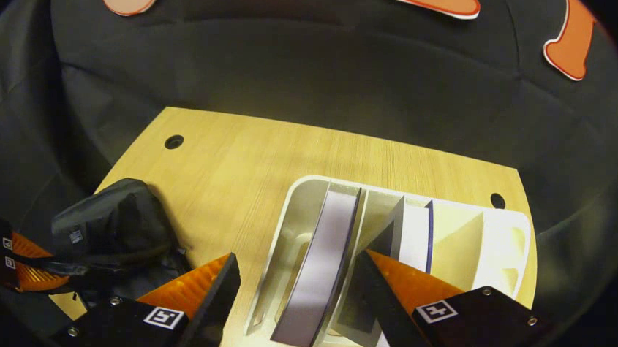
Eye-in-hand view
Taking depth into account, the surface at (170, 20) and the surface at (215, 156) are 38.0 centimetres apart.
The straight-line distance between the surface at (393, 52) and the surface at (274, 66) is 23.4 centimetres.
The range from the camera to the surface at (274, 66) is 42.0 centimetres.
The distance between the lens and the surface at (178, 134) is 57.3 centimetres.
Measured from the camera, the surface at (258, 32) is 34.3 centimetres away.
